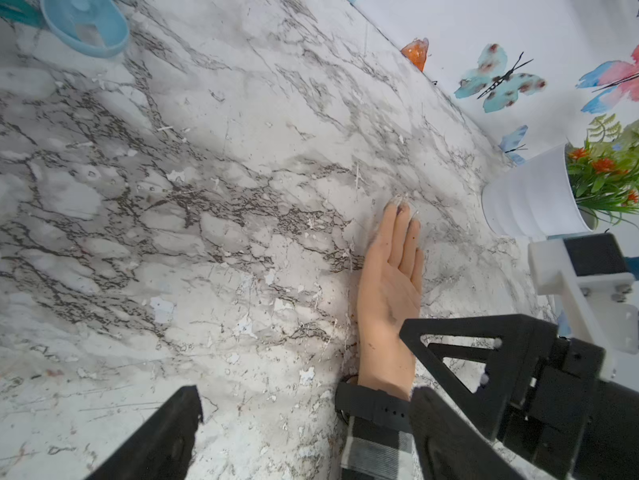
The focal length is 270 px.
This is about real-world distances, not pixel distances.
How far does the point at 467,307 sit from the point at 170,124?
16.53 inches

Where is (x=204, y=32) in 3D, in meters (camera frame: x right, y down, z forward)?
(-0.100, -0.168, 0.229)

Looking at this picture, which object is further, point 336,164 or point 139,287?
point 336,164

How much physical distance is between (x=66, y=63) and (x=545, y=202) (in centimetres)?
55.1

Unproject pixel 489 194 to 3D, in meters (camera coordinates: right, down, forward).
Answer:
(0.288, -0.072, 0.479)

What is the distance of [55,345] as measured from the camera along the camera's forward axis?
139 mm

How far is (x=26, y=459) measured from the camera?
0.12 metres

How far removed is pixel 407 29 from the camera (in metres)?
0.42

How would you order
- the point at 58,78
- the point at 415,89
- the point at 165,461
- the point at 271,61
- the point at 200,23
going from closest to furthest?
the point at 165,461, the point at 58,78, the point at 200,23, the point at 271,61, the point at 415,89

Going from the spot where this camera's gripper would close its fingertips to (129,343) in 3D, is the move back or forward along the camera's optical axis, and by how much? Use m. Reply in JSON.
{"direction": "forward", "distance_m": 0.065}

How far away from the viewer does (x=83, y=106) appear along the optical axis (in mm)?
167

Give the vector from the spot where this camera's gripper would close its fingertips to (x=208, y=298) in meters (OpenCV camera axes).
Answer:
(-0.076, -0.012, 0.098)

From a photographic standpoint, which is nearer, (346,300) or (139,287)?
(139,287)

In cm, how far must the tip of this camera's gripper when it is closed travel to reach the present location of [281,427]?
14.3

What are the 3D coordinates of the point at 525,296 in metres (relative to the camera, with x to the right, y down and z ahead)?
(0.386, 0.100, 0.532)

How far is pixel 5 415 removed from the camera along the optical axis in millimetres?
123

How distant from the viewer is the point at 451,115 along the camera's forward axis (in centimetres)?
48.8

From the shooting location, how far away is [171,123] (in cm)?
19.9

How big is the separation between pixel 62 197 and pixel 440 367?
26.1cm

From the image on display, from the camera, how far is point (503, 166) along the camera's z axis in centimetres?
58.7

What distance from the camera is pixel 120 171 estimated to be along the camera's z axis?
17.3 cm

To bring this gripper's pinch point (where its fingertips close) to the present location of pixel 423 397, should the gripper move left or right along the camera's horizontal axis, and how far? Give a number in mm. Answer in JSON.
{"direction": "right", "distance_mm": 39}

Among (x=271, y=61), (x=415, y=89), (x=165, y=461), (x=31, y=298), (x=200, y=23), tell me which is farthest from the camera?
(x=415, y=89)

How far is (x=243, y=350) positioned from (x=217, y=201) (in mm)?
110

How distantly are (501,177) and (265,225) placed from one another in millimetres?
434

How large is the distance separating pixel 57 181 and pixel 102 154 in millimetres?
30

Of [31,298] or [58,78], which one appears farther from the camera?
[58,78]
